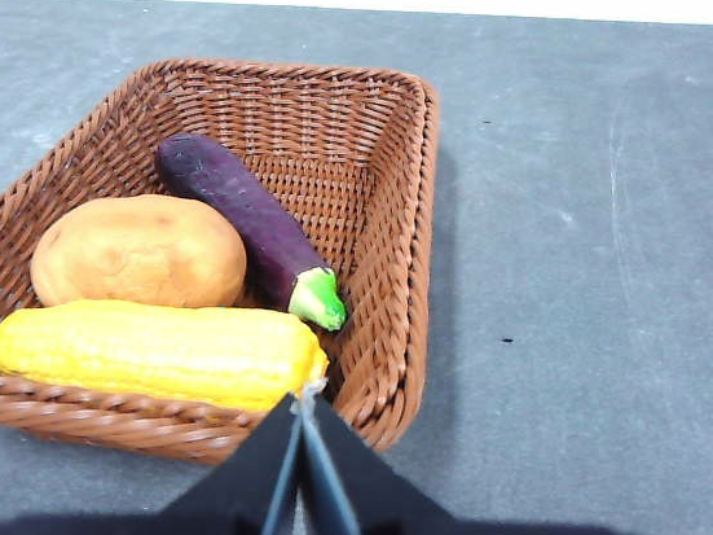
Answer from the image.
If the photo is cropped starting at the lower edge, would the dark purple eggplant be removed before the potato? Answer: no
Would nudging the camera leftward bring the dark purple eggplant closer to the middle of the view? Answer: yes
